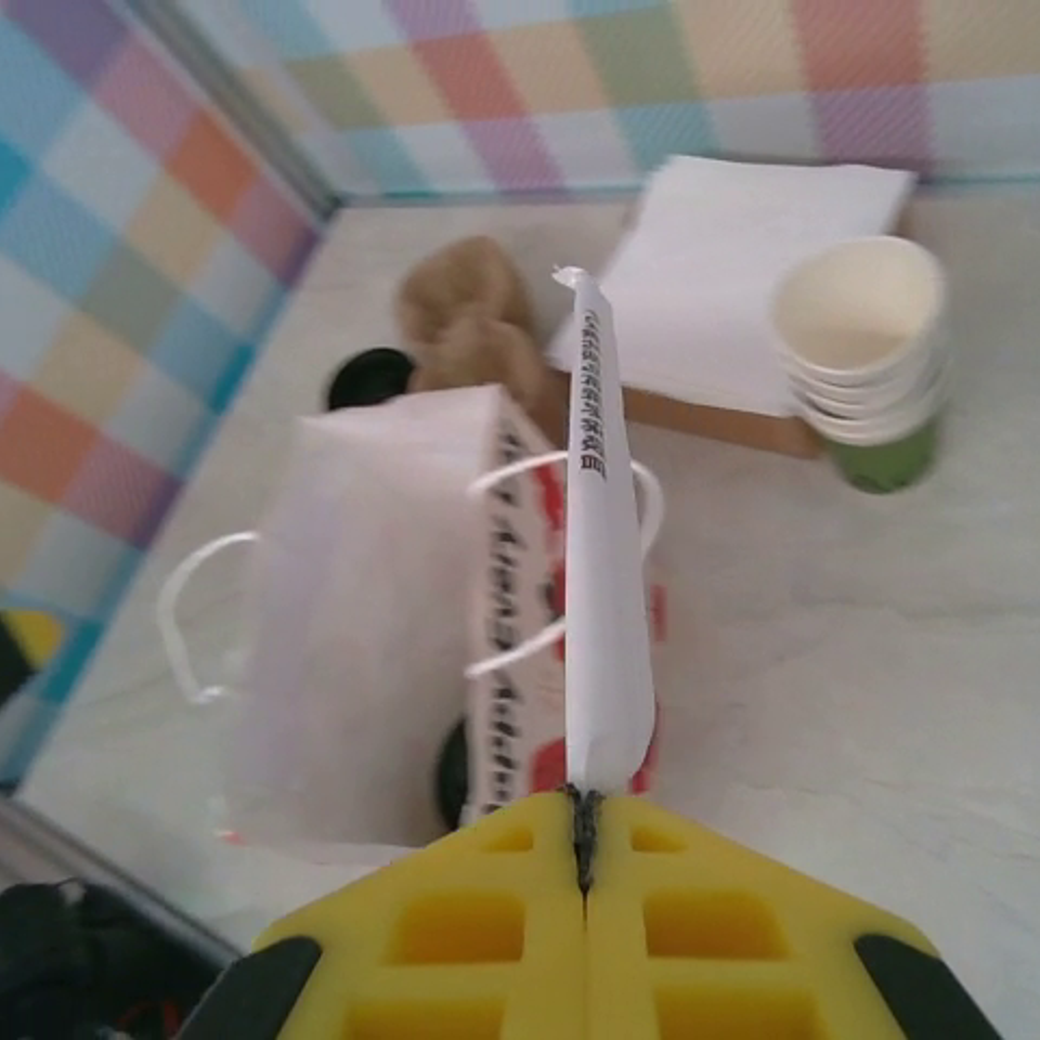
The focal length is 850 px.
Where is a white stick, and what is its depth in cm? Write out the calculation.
Pixel: (594, 542)
Edges: (566, 531), (640, 529)
Size in the image = sqrt((640 - 566)**2 + (531 - 529)**2) = 74 px
True size ~ 1.1 cm
Depth = focal length * true size / size in the image = 850 * 1.1 / 74 = 12.6 cm
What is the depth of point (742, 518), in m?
0.608
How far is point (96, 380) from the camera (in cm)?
84.5
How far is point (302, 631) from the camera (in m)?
0.431
